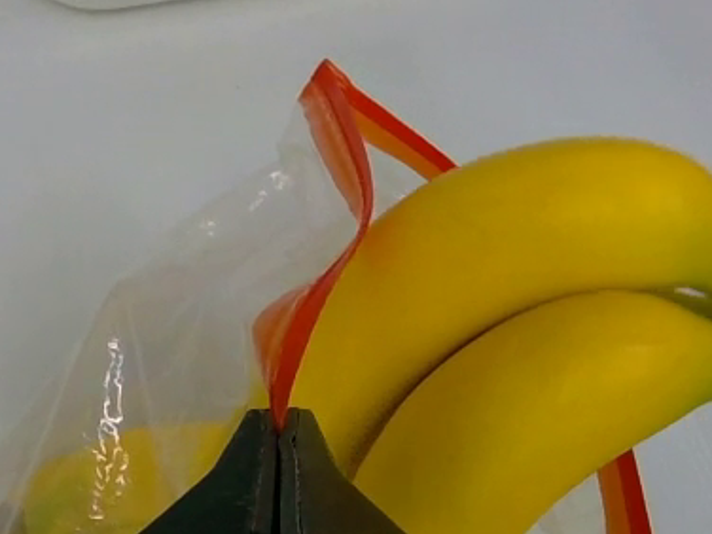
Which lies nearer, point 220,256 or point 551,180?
point 551,180

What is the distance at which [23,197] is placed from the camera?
36.4 centimetres

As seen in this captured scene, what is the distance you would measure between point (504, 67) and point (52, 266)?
11.70 inches

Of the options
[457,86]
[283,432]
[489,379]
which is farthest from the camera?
[457,86]

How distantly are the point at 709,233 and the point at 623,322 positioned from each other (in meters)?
0.025

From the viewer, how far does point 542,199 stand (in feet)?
0.498

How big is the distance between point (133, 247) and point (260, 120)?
4.11 inches

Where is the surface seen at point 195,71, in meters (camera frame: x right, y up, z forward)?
(-0.091, 0.110, 0.419)

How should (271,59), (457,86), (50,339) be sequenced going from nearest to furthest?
(50,339), (271,59), (457,86)

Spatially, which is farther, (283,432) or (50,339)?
(50,339)

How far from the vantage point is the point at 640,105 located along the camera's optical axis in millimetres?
500

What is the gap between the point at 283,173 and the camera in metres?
0.400

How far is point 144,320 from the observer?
1.151 ft

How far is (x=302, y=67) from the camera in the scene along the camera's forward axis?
1.442ft

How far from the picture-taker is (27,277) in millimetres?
350

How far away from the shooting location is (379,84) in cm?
45.0

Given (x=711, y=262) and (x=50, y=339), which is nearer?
(x=711, y=262)

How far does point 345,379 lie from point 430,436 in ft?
0.070

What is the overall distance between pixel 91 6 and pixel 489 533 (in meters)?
0.368

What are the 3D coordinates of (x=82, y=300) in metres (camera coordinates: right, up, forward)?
(-0.135, -0.016, 0.354)

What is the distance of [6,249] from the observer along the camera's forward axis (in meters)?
0.352

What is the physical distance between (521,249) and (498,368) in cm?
2.4

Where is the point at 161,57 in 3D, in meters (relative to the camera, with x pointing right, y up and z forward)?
(-0.109, 0.117, 0.416)
